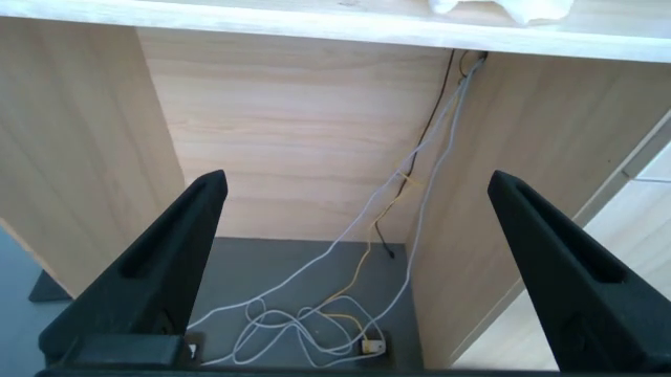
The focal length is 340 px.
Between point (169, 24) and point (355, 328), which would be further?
point (355, 328)

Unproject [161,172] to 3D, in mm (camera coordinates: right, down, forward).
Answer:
(-440, -73, 922)

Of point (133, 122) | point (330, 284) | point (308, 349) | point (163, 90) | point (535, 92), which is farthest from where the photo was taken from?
point (330, 284)

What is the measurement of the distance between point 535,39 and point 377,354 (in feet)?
3.122

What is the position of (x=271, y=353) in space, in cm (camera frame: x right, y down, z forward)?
(-18.0, 43.6, 103.5)

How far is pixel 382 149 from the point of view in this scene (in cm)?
99.2

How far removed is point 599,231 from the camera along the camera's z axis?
47.5 centimetres

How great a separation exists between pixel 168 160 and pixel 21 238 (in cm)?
44.8

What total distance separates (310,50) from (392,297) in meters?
0.774

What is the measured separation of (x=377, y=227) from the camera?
1.229 meters

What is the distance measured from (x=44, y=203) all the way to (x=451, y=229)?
80.9 cm

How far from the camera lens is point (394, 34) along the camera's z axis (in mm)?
288

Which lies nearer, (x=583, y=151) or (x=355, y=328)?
(x=583, y=151)

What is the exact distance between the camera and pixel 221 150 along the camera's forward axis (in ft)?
3.280

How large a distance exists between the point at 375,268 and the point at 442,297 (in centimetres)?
32.6

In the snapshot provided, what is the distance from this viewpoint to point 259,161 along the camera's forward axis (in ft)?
3.373

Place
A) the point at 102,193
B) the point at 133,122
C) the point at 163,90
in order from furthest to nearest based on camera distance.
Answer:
1. the point at 163,90
2. the point at 133,122
3. the point at 102,193

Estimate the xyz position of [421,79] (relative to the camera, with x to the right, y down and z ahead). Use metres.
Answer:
(0.206, -0.285, 0.841)

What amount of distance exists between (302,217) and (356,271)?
25.7cm

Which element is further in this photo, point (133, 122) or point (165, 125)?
point (165, 125)

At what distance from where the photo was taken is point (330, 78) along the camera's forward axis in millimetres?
844

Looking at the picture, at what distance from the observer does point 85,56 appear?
2.069ft

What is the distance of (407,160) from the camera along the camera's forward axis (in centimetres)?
101.7
